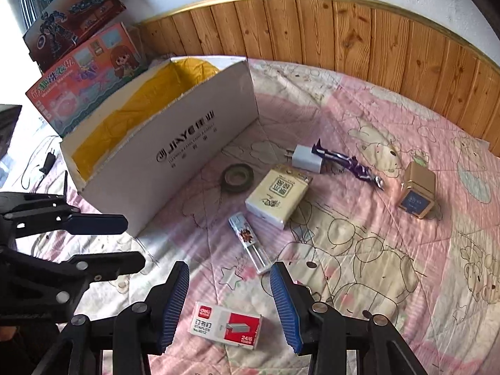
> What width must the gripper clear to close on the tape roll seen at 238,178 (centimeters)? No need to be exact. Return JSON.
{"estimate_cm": 5}
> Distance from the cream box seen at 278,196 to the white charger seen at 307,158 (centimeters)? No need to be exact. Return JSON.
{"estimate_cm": 8}
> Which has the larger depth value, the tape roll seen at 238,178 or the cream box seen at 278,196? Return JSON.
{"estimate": "tape roll"}
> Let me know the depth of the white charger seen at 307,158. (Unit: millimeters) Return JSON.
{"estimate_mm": 270}
